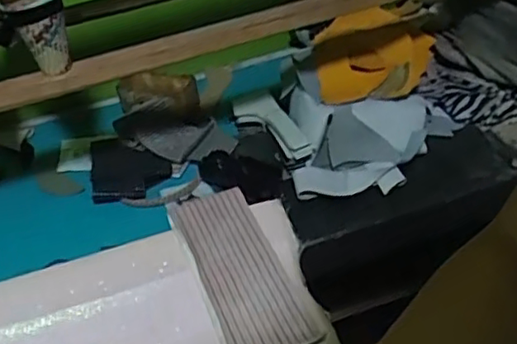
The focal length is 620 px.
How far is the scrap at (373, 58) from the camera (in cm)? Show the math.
Edges: (313, 42), (434, 42)
Physical size ≈ 17.7 cm
Size in pixels = 434 - 313 = 121 px
Distance from the camera = focal length · physical size / size in pixels = 620 · 17.7 / 121 = 90.7 cm
